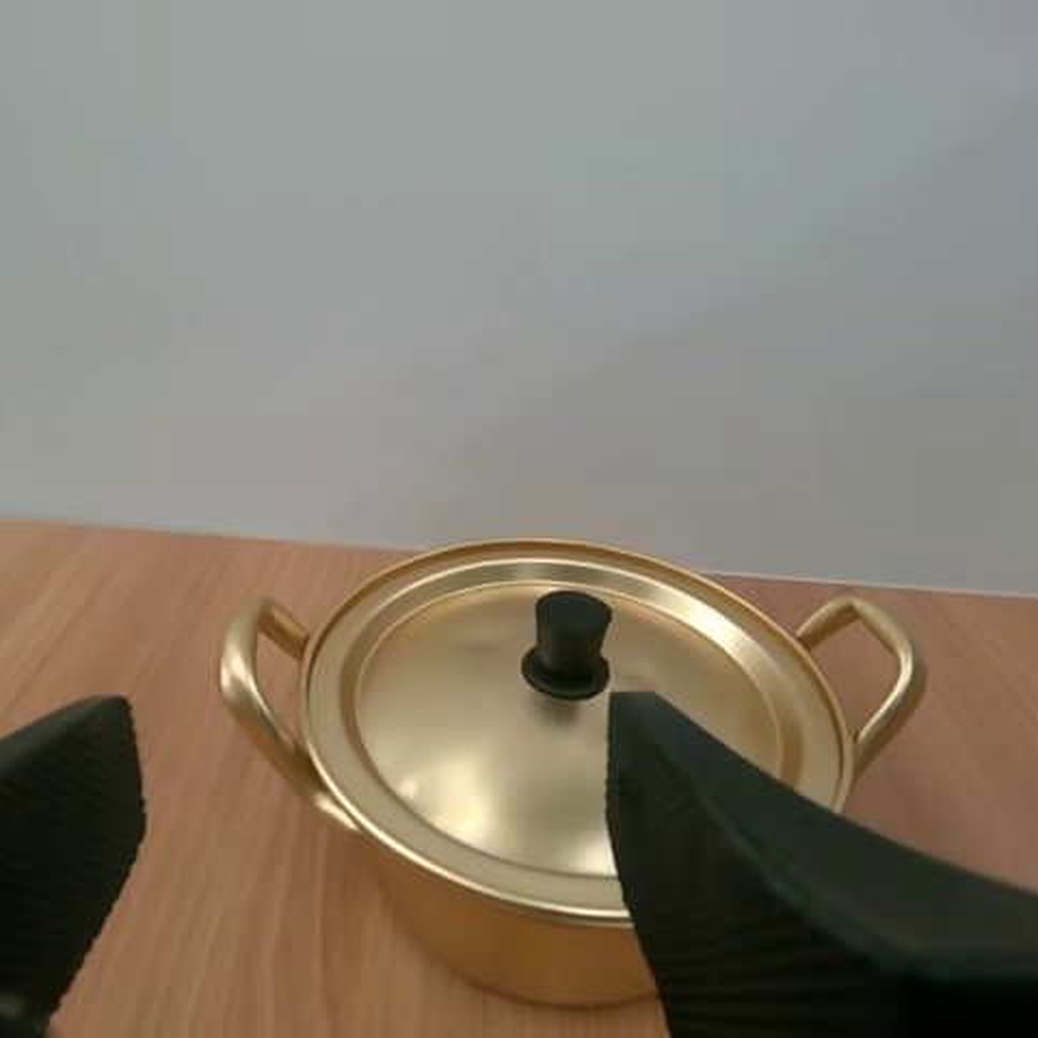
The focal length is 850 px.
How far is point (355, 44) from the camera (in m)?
0.34
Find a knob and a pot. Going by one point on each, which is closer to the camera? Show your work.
Knob: at (567, 645), depth ≈ 24.2 cm
Pot: at (567, 831), depth ≈ 20.7 cm
Compare the depths: 20.7 < 24.2
Answer: pot
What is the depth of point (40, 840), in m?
0.09
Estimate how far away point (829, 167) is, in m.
0.35
